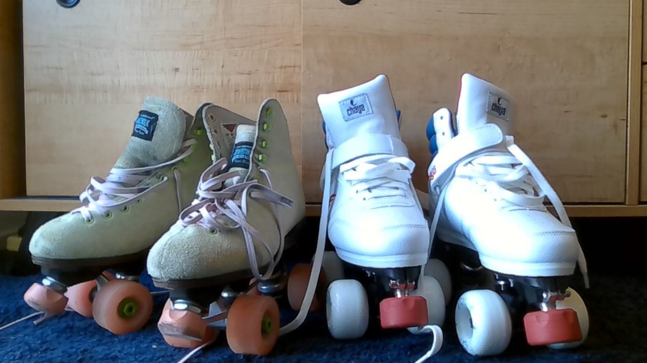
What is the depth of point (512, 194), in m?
0.570
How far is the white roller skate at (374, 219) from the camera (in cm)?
59.8
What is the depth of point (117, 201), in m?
0.611
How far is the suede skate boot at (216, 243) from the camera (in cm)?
51.9
